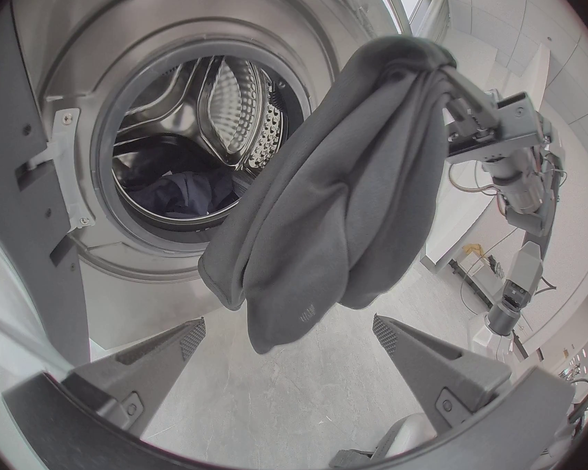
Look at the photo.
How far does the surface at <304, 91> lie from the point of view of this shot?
20.8 centimeters

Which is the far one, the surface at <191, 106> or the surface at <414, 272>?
the surface at <414, 272>

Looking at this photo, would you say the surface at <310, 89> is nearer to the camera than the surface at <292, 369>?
yes

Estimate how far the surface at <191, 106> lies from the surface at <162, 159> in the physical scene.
16.0 centimeters

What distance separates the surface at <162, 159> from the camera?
37.9 centimeters

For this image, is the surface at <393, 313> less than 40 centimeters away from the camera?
no

